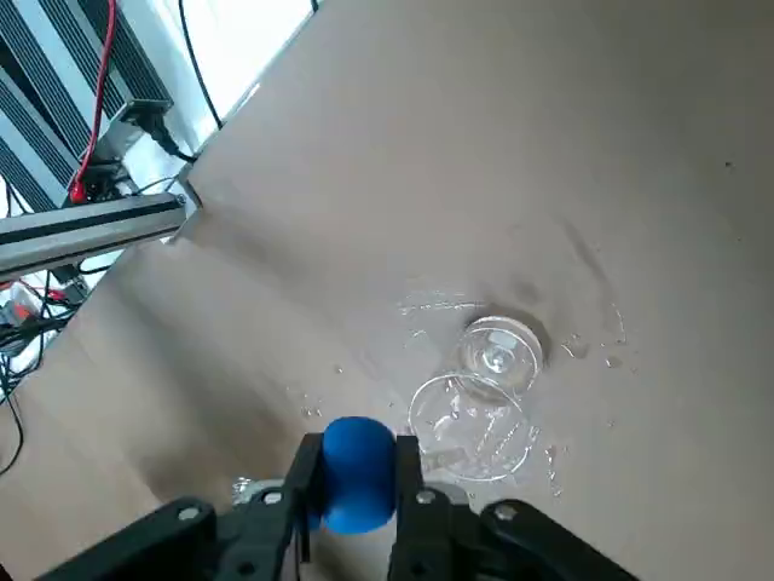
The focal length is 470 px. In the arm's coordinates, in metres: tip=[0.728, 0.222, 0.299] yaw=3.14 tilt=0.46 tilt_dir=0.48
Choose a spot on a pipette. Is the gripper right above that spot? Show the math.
Pipette: at (359, 476)
Spot straight below the gripper: (513, 255)
Error right in the picture: about 0.010 m, ignoring height (the point only appears left of the landing spot because of the viewpoint)
Error up in the picture: about 0.011 m, ignoring height (the point only appears below the landing spot because of the viewpoint)
Picture right, in the arm's axes = (cos(yaw), sin(yaw)) = (cos(3.14), sin(3.14)) = (-1.000, 0.002)
Picture up, in the arm's axes = (-sin(yaw), cos(yaw)) = (-0.002, -1.000)
Move = error right * picture right + error up * picture up = 0.010 * (-1.000, 0.002) + 0.011 * (-0.002, -1.000) = (-0.010, -0.011) m
New position = tip + move = (0.728, 0.222) + (-0.010, -0.011) = (0.718, 0.211) m
Distance to move = sqrt((-0.010)^2 + (-0.011)^2) = 0.015 m
Lined up (within 0.02 m)? 0.015 < 0.02, so yes
